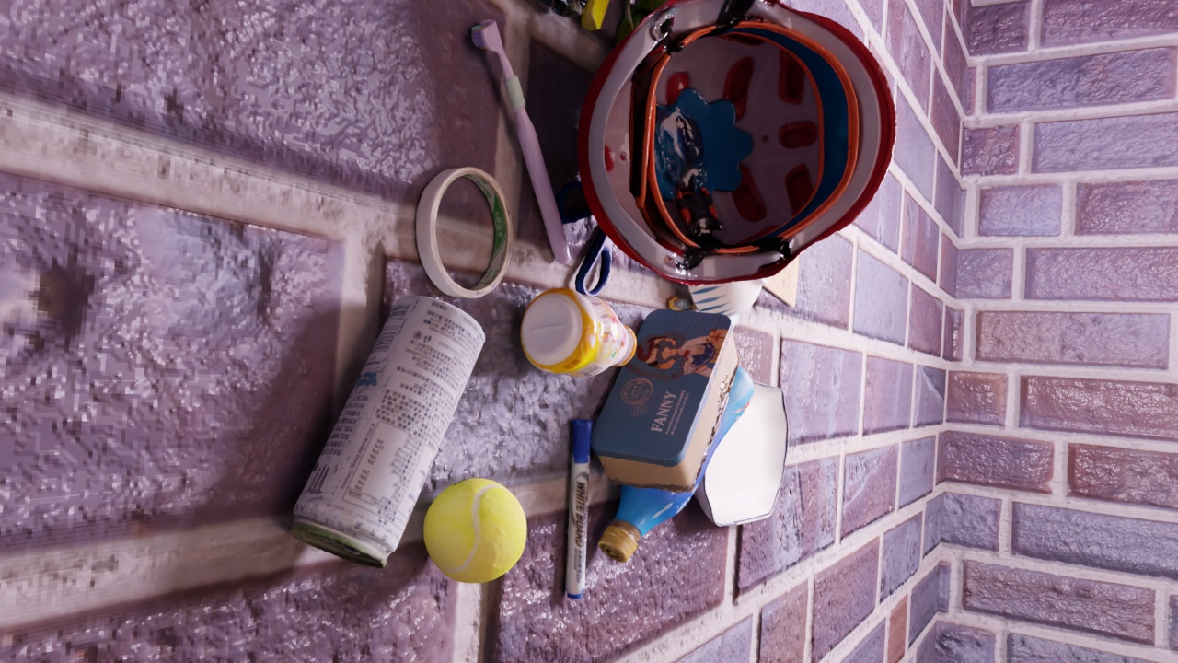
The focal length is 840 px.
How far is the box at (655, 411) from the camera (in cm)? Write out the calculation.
Endpoints: (699, 312), (632, 486)
Real span ≈ 16.4 cm
Span in pixels = √((699 - 632)² + (486 - 312)²) = 186 px
Distance = focal length · real span / span in pixels = 840 · 16.4 / 186 = 74.1 cm
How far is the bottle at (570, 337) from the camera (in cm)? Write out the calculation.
Endpoints: (519, 335), (635, 335)
Real span ≈ 8.8 cm
Span in pixels = 635 - 519 = 116 px
Distance = focal length · real span / span in pixels = 840 · 8.8 / 116 = 63.7 cm
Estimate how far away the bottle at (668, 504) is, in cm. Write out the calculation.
Endpoints: (754, 388), (599, 548)
Real span ≈ 20.5 cm
Span in pixels = √((754 - 599)² + (548 - 388)²) = 223 px
Distance = focal length · real span / span in pixels = 840 · 20.5 / 223 = 77.2 cm
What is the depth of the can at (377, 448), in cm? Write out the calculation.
Endpoints: (452, 304), (330, 554)
Real span ≈ 15.6 cm
Span in pixels = √((452 - 330)² + (554 - 304)²) = 278 px
Distance = focal length · real span / span in pixels = 840 · 15.6 / 278 = 47.1 cm
